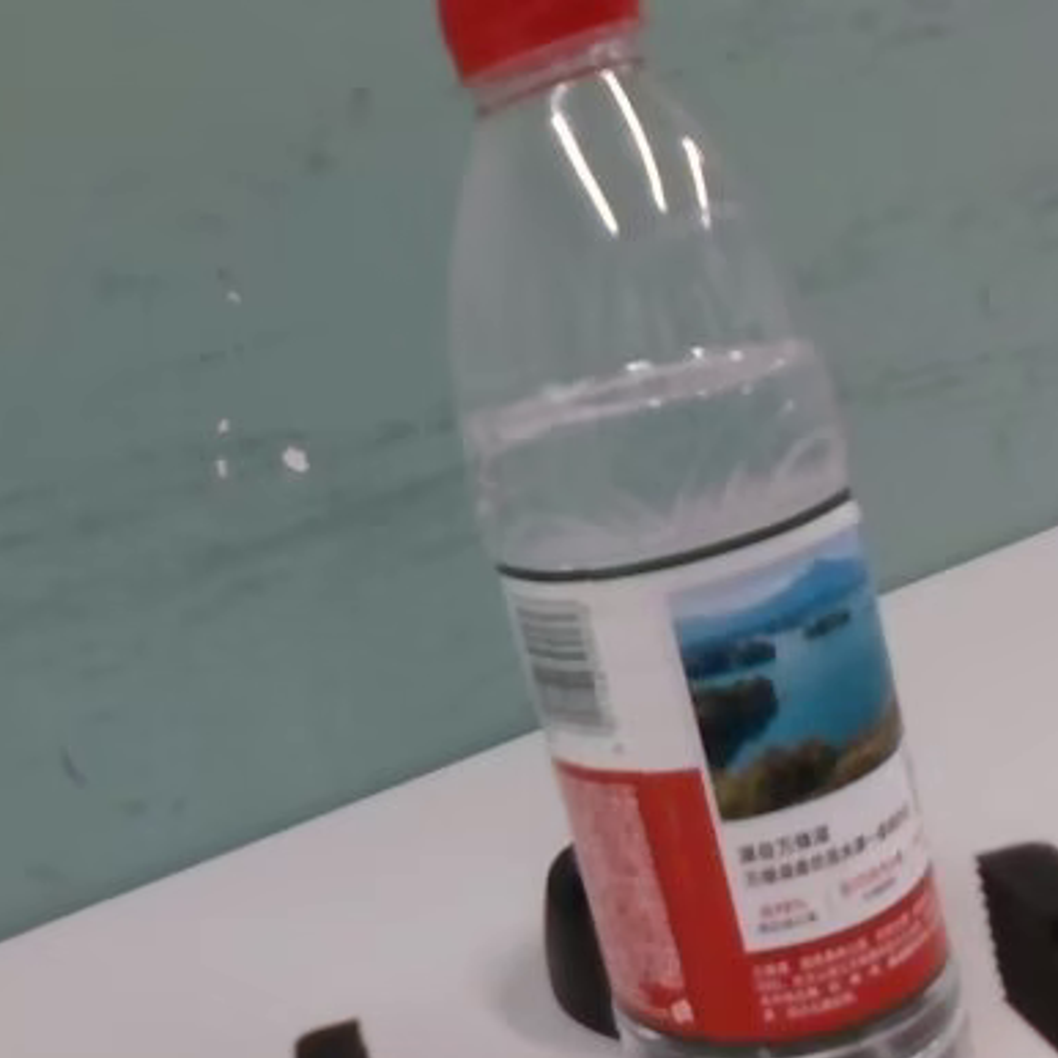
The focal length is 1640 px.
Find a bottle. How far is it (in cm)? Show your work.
Pixel: (656, 450)
Edges: (506, 589), (855, 517)
Apparent span = sqrt((855 - 506)**2 + (589 - 517)**2) = 356 px
Real span ~ 5.9 cm
Distance = focal length * real span / apparent span = 1640 * 5.9 / 356 = 27.2 cm
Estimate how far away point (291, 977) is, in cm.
46.4
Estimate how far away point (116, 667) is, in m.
0.555
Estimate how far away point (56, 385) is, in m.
0.535
